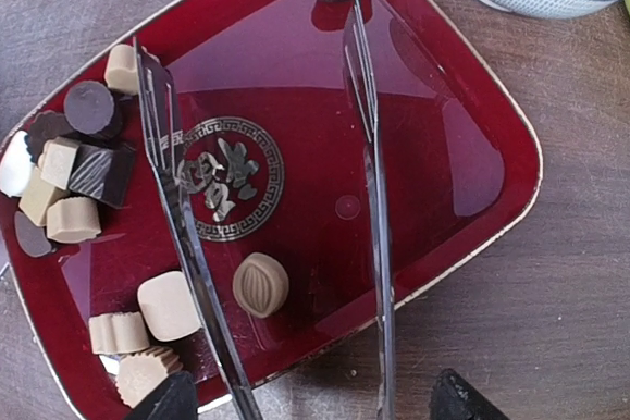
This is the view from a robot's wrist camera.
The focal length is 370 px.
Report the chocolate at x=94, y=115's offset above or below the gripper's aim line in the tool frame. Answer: 6.1cm up
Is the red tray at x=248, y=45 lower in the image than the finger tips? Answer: no
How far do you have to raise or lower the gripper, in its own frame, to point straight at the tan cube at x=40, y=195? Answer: 2.8cm up
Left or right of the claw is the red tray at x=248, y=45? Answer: left
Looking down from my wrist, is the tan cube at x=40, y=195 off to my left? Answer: yes
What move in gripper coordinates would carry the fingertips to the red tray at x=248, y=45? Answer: 2.9cm left / 8.6cm up / 11.9cm forward
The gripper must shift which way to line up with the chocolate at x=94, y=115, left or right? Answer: left
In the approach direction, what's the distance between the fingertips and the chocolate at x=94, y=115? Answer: ~8.9cm
